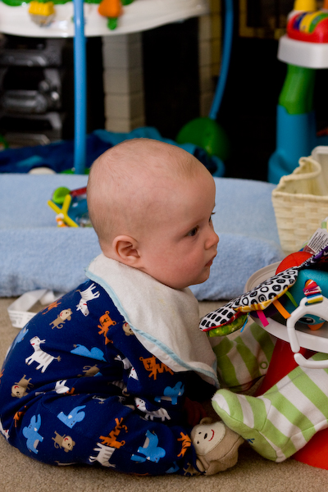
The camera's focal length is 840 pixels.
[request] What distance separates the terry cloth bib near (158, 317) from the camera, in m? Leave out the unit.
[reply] 0.915
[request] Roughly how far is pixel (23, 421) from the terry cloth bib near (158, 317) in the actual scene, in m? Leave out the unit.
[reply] 0.192
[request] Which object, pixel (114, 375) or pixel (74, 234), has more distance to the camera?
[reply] pixel (74, 234)
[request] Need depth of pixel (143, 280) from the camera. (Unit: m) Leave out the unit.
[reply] 0.938
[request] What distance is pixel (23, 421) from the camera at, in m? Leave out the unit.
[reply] 0.936
